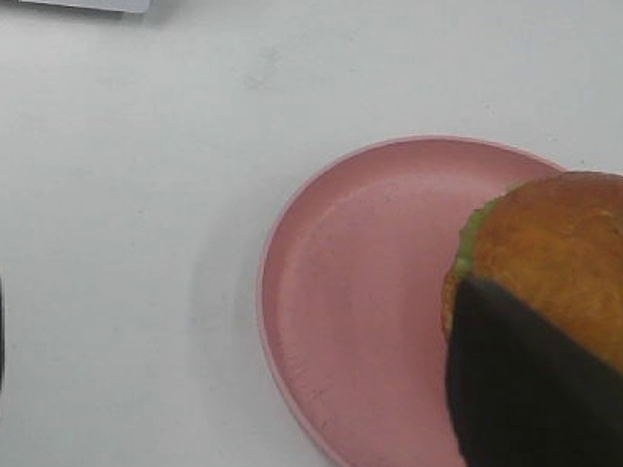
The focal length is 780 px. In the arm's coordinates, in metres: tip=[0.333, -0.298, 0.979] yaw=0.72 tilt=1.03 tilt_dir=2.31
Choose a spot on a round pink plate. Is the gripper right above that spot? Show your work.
Round pink plate: pixel (358, 310)
Spot straight below the gripper: below the image
Offset right in the image: about 0.061 m
Offset up in the image: about 0.115 m
Image right, in the arm's axes = (cos(yaw), sin(yaw)) = (cos(0.72), sin(0.72)) = (0.752, 0.659)
Image up, in the arm's axes = (-sin(yaw), cos(yaw)) = (-0.659, 0.752)
Move = offset right * image right + offset up * image up = 0.061 * (0.752, 0.659) + 0.115 * (-0.659, 0.752) = (-0.030, 0.127) m
Target = tip + move = (0.333, -0.298) + (-0.030, 0.127) = (0.303, -0.171) m
Distance to move = sqrt((-0.030)^2 + 0.127^2) = 0.130 m
Lined up (within 0.02 m)? 0.130 >= 0.02, so no
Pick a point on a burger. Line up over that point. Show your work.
Burger: pixel (605, 274)
Spot straight below the gripper: below the image
Offset right in the image: about 0.140 m
Offset up in the image: about 0.089 m
Image right, in the arm's axes = (cos(yaw), sin(yaw)) = (cos(0.72), sin(0.72)) = (0.752, 0.659)
Image up, in the arm's axes = (-sin(yaw), cos(yaw)) = (-0.659, 0.752)
Move = offset right * image right + offset up * image up = 0.140 * (0.752, 0.659) + 0.089 * (-0.659, 0.752) = (0.047, 0.159) m
Target = tip + move = (0.333, -0.298) + (0.047, 0.159) = (0.380, -0.139) m
Distance to move = sqrt(0.047^2 + 0.159^2) = 0.166 m
Already lined up (within 0.02 m)? 0.166 >= 0.02, so no
